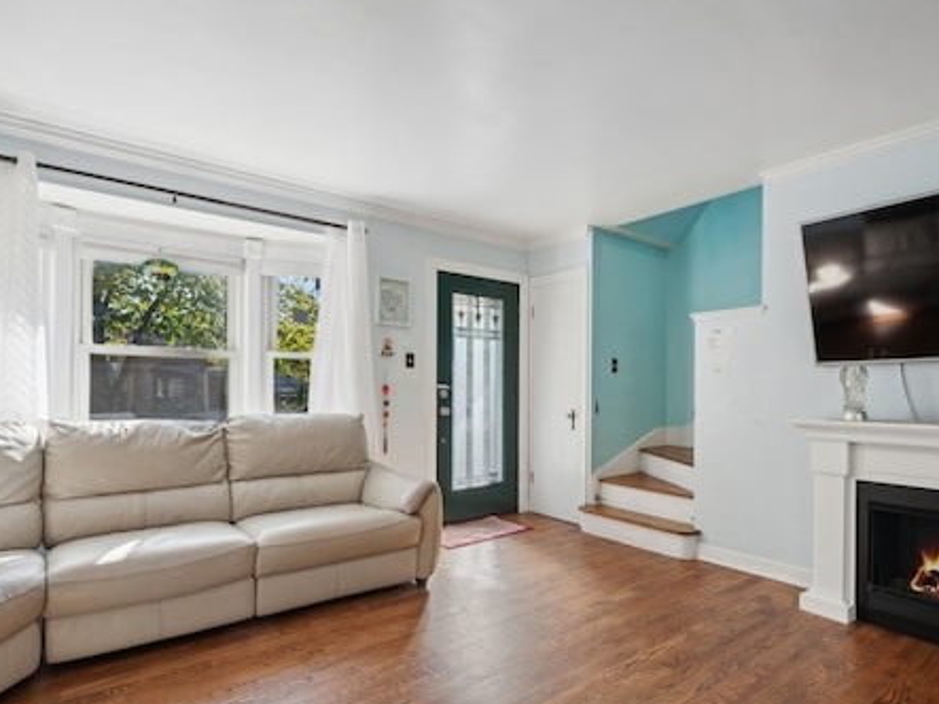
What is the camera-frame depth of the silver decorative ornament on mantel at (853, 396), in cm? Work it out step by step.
Edge pixels: (853, 364), (853, 421)
Real size across the line of sight ~ 29.7 cm
Size in the image = 421 - 364 = 57 px
Focal length ~ 560 px
Depth = focal length * real size / size in the image = 560 * 29.7 / 57 = 291.8 cm
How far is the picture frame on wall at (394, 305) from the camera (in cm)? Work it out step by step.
Edge pixels: (394, 278), (394, 326)
Real size across the line of sight ~ 36.1 cm
Size in the image = 326 - 278 = 48 px
Depth = focal length * real size / size in the image = 560 * 36.1 / 48 = 421.2 cm
